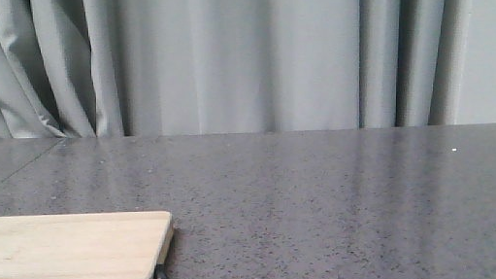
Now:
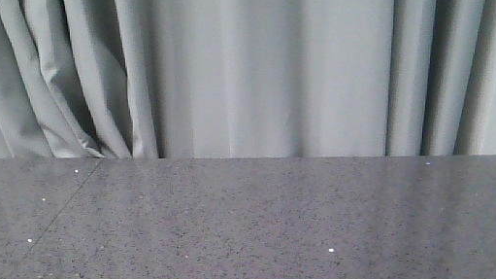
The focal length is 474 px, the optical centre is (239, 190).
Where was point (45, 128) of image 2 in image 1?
[3, 107]
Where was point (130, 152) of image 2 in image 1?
[94, 130]
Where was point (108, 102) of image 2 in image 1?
[70, 75]
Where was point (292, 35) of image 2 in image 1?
[261, 4]
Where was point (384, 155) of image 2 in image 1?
[359, 127]
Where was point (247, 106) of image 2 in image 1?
[216, 78]
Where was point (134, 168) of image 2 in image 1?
[97, 144]
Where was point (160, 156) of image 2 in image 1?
[126, 134]
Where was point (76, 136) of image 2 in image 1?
[36, 113]
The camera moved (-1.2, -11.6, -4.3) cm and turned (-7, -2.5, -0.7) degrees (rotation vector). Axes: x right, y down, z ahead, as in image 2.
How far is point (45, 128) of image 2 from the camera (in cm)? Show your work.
In image 1: (3, 107)
Lens distortion: small
With the camera's turn undone = (3, 107) rotated by (7, 2.5, 0.7) degrees = (23, 45)
Shift in y = 45 - 128 = -83 px
Pixels from centre = 45 - 190 = -145 px
Depth = (focal length · move down - pixels from centre · move ahead) / shift = (474 · (-11.6) - (-145) · (-4.3)) / (-83) = (-5498.4 - 623.5) / (-83) = -6121.9 / (-83) = 73.8 cm
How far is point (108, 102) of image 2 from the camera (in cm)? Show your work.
In image 1: (70, 75)
Lens distortion: small
With the camera's turn undone = (70, 75) rotated by (7, 2.5, 0.7) degrees = (89, 12)
Shift in y = 12 - 102 = -90 px
Pixels from centre = 12 - 190 = -178 px
Depth = (focal length · move down - pixels from centre · move ahead) / shift = (474 · (-11.6) - (-178) · (-4.3)) / (-90) = (-5498.4 - 765.4) / (-90) = -6263.8 / (-90) = 69.6 cm
